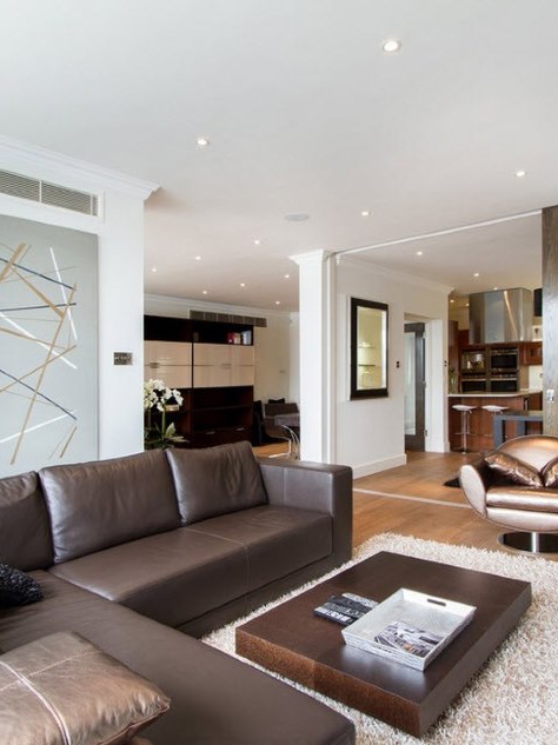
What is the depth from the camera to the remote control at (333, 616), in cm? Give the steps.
Opposite edges: (315, 608), (352, 623)
Physical size parallel to the image plane ~ 15.3 cm
Apparent size = sqrt((352 - 315)**2 + (623 - 608)**2) = 40 px
Focal length ~ 530 px
Depth = focal length * physical size / apparent size = 530 * 15.3 / 40 = 202.7 cm
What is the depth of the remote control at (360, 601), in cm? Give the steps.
Opposite edges: (340, 595), (376, 606)
Physical size parallel to the image plane ~ 15.1 cm
Apparent size = sqrt((376 - 340)**2 + (606 - 595)**2) = 38 px
Depth = focal length * physical size / apparent size = 530 * 15.1 / 38 = 210.6 cm
